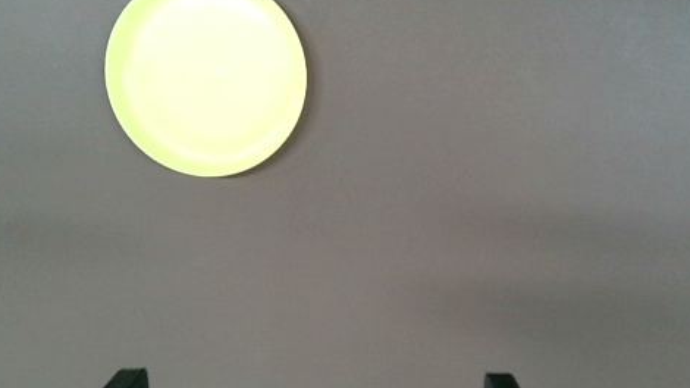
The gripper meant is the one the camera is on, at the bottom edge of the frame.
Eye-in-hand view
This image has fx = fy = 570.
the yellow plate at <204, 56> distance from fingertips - 16.7 in
